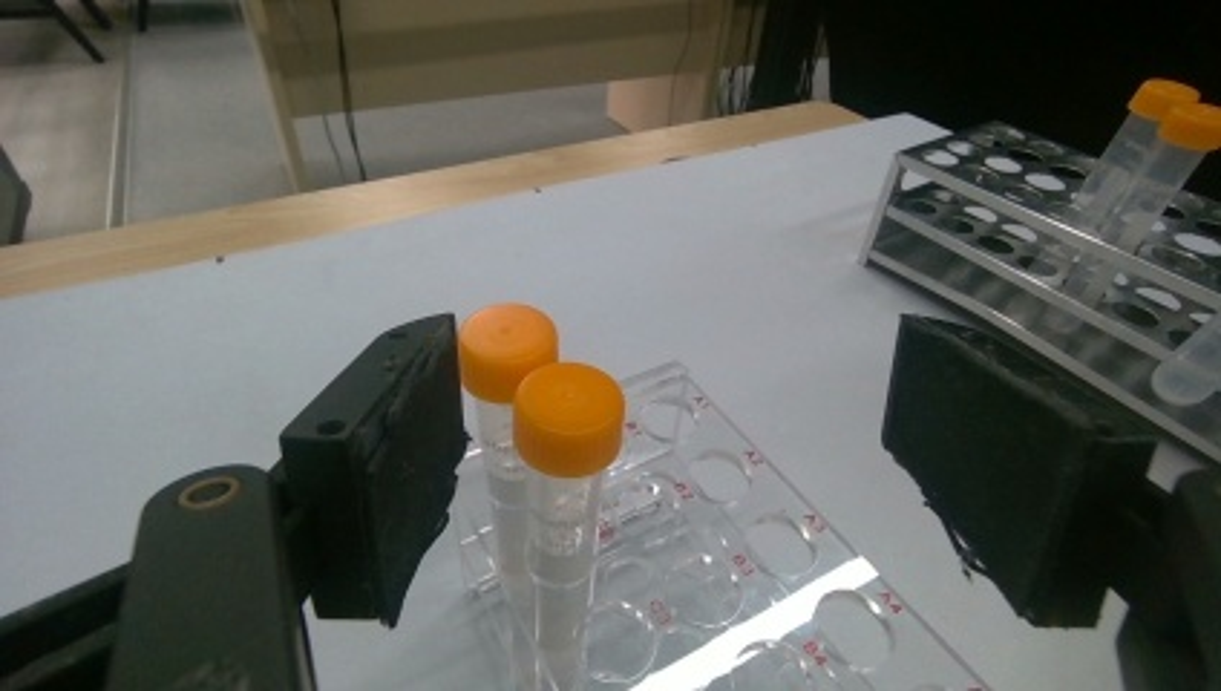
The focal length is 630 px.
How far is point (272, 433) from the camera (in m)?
0.259
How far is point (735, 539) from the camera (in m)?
0.156
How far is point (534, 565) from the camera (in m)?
0.142
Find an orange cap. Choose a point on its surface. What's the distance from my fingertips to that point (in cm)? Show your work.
Where the fingertips would meet: pixel (665, 357), depth ≈ 11.2 cm
Orange cap: pixel (571, 404), depth ≈ 11.5 cm
Ahead = object depth - fingertip depth = 11.5 - 11.2 = 0.3 cm
Right of the fingertips ≈ -1.7 cm
Down from the fingertips ≈ 0.9 cm
Straight-line distance = √(ahead² + right² + down²) = √(0.3² + (-1.7)² + 0.9²) = 1.9 cm
